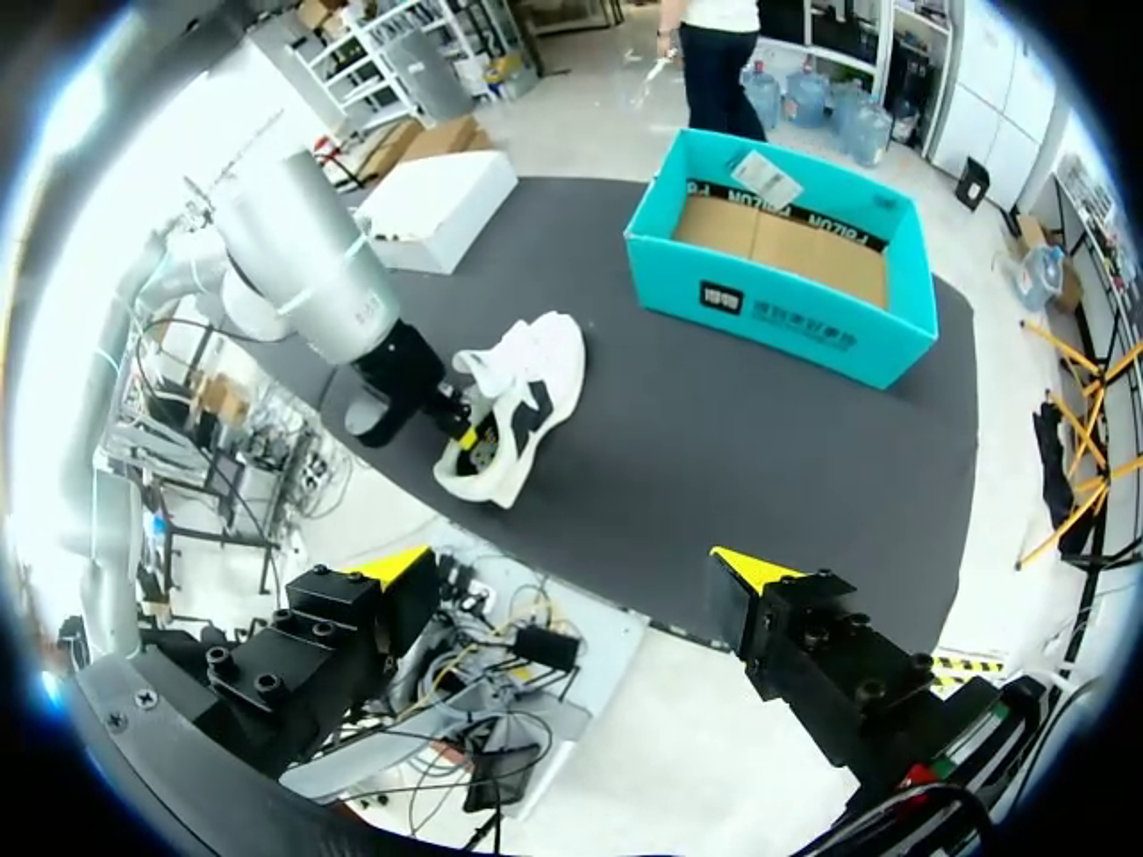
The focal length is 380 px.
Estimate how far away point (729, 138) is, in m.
0.434
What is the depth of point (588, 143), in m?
1.935
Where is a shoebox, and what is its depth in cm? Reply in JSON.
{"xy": [434, 204], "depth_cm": 64.4}
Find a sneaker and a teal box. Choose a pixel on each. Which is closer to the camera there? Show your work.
Sneaker: at (529, 379), depth ≈ 47.5 cm
Teal box: at (747, 299), depth ≈ 41.4 cm
Compare the depths: 41.4 < 47.5
Closer: teal box
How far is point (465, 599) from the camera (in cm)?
108.9
